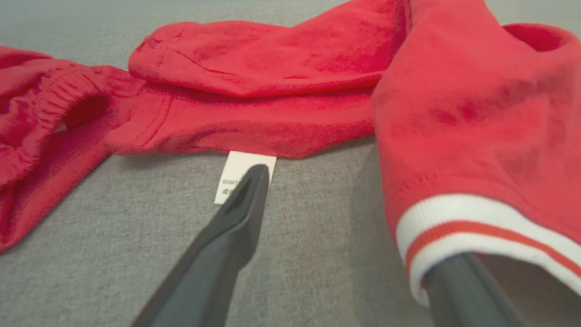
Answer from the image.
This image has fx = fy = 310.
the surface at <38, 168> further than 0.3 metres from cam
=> Nope
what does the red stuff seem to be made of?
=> it looks like soft fabric, maybe cotton.
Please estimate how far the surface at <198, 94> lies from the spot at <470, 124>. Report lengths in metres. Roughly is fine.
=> 0.16
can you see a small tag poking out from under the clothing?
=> yes, a small white tag is sticking out from under it.
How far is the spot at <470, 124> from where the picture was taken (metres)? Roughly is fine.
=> 0.09
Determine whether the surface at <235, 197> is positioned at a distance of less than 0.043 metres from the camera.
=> Nope
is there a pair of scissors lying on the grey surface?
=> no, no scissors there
